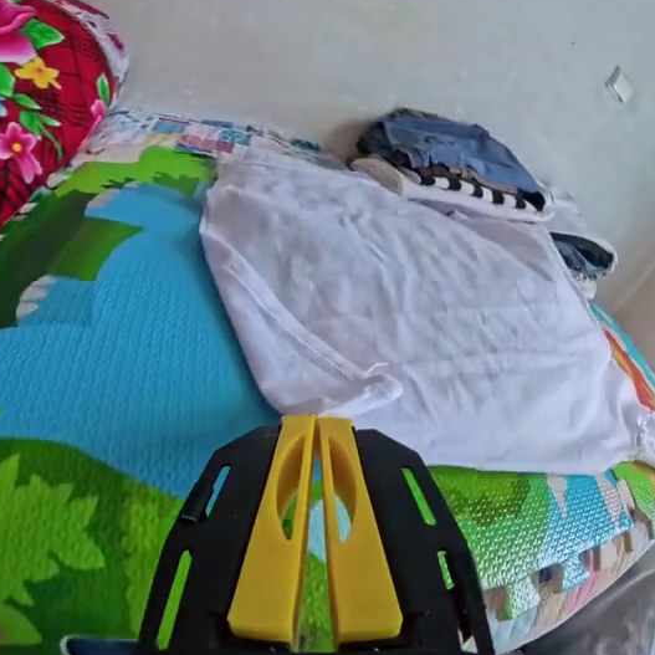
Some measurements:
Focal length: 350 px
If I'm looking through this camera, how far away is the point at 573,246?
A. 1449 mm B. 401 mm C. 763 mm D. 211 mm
C.
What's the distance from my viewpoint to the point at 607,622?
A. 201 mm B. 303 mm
B.
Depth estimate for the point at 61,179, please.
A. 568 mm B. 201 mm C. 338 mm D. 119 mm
C.
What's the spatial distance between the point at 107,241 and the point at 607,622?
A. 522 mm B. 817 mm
B.
